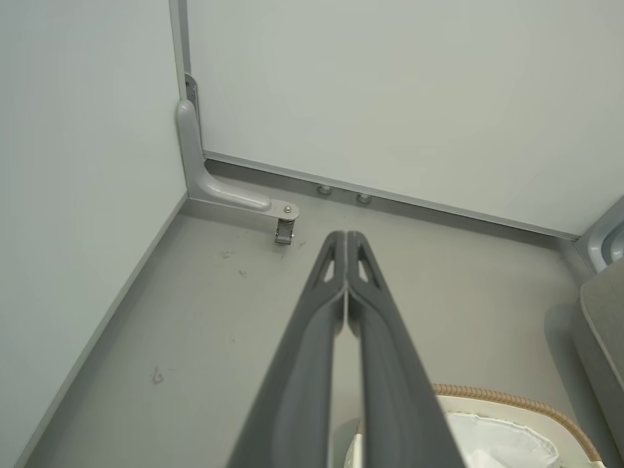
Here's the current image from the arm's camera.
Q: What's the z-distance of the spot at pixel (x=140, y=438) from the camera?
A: approx. 42.2 cm
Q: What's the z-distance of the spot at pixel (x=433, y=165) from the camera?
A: approx. 65.2 cm
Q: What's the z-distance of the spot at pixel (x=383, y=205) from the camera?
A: approx. 80.6 cm
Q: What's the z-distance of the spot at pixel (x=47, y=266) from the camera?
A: approx. 30.9 cm
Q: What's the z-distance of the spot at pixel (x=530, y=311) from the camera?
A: approx. 65.3 cm
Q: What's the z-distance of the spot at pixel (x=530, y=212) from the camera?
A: approx. 70.9 cm
